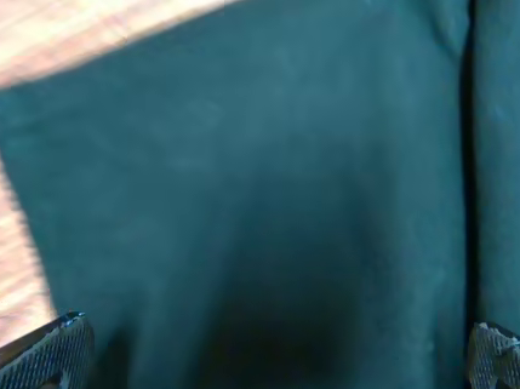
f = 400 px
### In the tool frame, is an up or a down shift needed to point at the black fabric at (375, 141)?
up

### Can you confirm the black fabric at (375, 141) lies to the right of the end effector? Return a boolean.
True

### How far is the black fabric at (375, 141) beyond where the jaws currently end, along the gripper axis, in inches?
2.4

